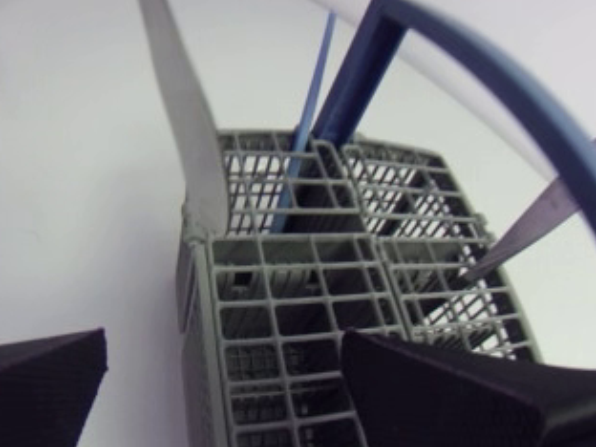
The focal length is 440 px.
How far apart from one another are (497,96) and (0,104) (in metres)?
0.42

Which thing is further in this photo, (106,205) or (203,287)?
(106,205)

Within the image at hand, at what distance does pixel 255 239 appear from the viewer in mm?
168

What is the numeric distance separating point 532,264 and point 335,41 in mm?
410

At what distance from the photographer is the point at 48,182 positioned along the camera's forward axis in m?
0.30

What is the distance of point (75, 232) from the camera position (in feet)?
0.91

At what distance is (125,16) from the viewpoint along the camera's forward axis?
19.89 inches

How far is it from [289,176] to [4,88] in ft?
1.14

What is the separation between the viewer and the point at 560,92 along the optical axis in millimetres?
482

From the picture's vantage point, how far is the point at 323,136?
0.22 meters

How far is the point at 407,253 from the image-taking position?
19.7 centimetres

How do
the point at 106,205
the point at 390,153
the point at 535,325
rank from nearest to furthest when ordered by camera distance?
the point at 390,153 → the point at 106,205 → the point at 535,325

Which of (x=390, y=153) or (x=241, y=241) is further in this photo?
(x=390, y=153)

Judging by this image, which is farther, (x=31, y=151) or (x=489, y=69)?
(x=31, y=151)

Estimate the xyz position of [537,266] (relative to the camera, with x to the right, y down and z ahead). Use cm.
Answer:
(25.5, 4.3, 40.8)

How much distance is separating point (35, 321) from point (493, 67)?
0.27 m

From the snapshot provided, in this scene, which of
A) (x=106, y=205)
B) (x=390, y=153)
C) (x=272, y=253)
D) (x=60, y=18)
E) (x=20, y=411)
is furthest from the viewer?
(x=60, y=18)

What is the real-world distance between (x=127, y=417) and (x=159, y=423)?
0.02 m

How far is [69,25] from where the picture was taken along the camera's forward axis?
46.2 centimetres

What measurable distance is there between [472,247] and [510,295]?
32 millimetres

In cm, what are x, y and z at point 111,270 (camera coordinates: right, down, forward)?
(-12.3, 3.1, 26.9)

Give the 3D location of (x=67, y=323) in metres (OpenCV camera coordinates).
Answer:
(-0.140, 0.062, 0.235)

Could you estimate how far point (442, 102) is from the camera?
576 mm
